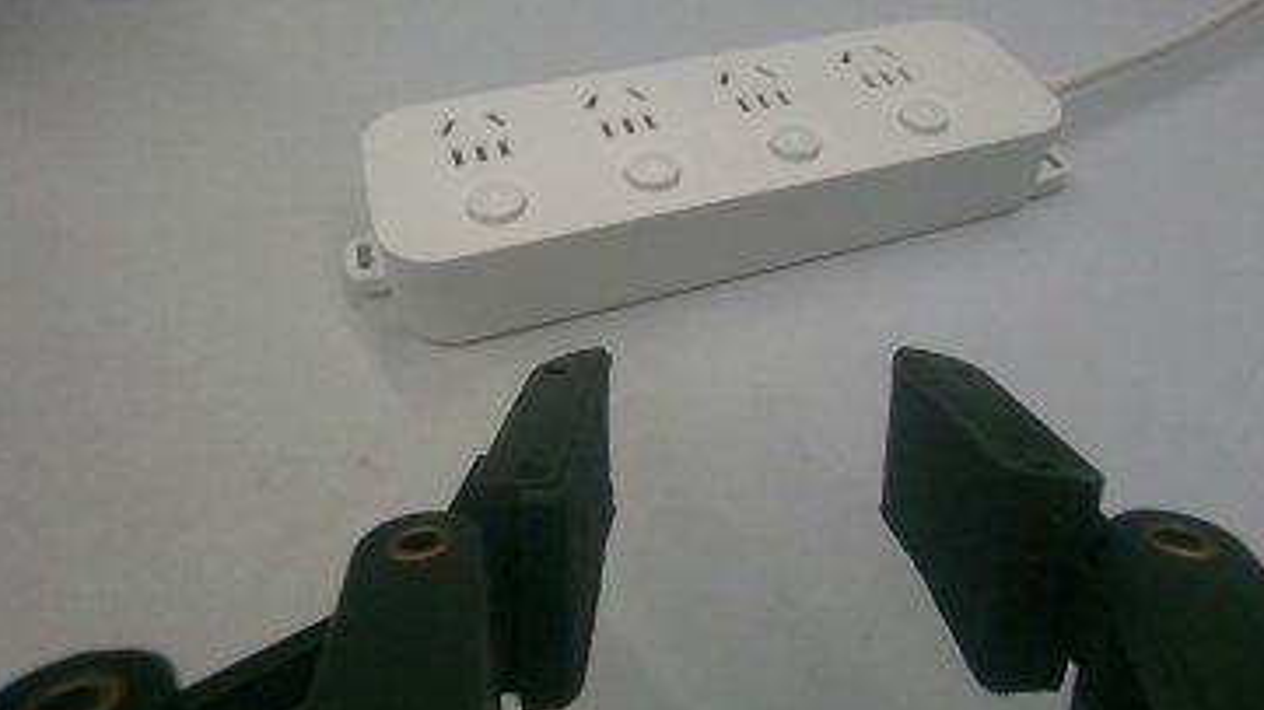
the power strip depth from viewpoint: 0.20 meters
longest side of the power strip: 0.20 meters
